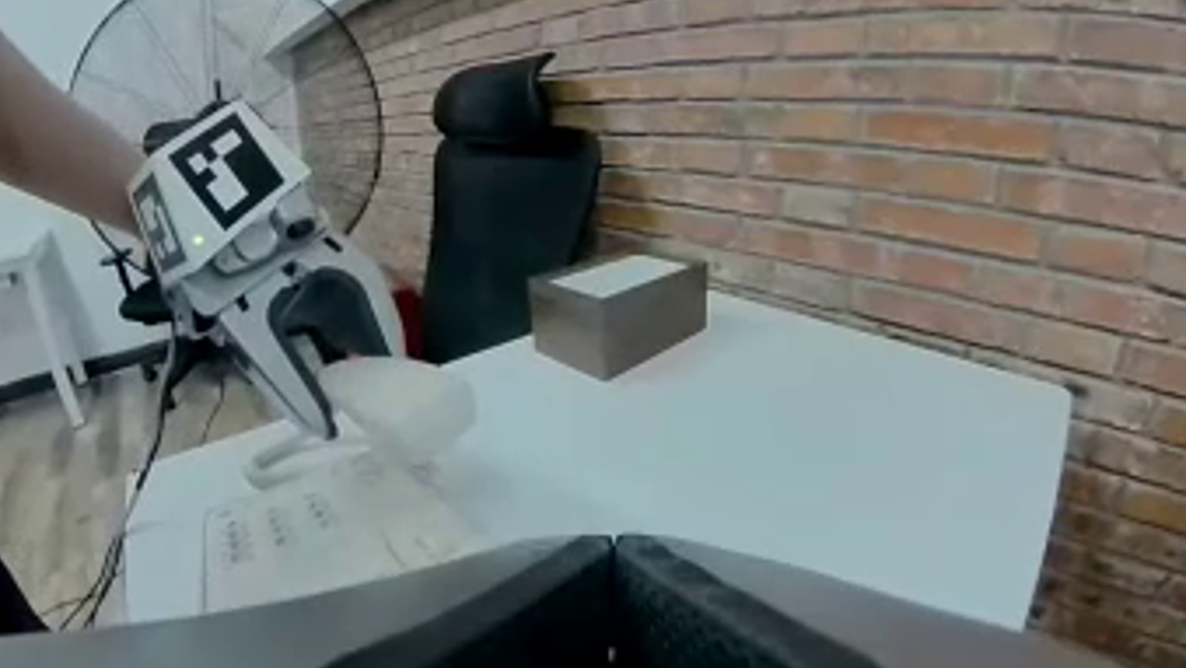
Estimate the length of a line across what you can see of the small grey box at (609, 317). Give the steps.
True size ≈ 22.3 cm
Endpoints: (538, 337), (703, 293)
Size in the image = sqrt((703 - 538)^2 + (337 - 293)^2) = 171 px
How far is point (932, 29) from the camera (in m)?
0.569
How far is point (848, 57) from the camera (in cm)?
65.6
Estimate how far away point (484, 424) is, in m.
0.515
